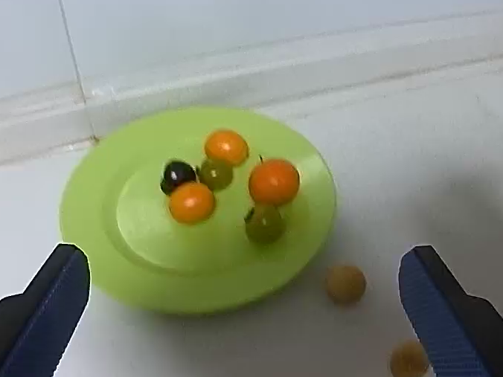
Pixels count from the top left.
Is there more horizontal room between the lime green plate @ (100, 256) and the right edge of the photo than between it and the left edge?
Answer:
Yes
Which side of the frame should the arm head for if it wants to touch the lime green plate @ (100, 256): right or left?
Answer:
Left
